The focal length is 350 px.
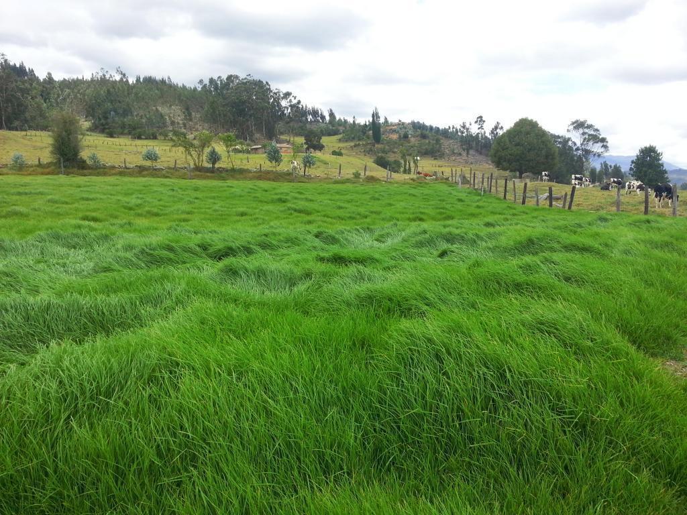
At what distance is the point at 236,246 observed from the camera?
6.33m

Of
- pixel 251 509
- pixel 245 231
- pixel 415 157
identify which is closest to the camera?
pixel 251 509

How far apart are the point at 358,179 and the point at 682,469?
44.5m

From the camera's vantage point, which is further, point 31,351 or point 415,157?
point 415,157

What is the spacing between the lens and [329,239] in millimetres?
7863

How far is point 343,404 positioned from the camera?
162 centimetres

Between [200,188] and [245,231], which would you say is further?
[200,188]

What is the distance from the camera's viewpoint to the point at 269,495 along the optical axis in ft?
3.92

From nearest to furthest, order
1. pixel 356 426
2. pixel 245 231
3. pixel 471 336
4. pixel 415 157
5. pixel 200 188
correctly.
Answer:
pixel 356 426 < pixel 471 336 < pixel 245 231 < pixel 200 188 < pixel 415 157

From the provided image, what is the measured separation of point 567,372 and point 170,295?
10.4 feet

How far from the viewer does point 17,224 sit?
357 inches

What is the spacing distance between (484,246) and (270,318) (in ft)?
14.8

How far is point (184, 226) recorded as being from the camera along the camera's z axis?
9.55 m

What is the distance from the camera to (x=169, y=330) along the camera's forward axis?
226 cm

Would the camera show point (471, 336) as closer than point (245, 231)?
Yes

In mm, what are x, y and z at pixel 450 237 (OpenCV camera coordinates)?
(2187, -405, 7086)

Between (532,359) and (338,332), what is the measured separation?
112 cm

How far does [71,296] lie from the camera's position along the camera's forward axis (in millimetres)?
3088

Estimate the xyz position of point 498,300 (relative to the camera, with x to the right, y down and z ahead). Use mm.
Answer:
(1259, 347, 2822)

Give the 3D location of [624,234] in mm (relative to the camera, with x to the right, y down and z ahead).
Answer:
(5603, -461, 6902)

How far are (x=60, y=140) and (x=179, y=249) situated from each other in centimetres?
4576

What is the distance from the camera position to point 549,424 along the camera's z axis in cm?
147

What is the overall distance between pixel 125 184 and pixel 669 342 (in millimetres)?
27792
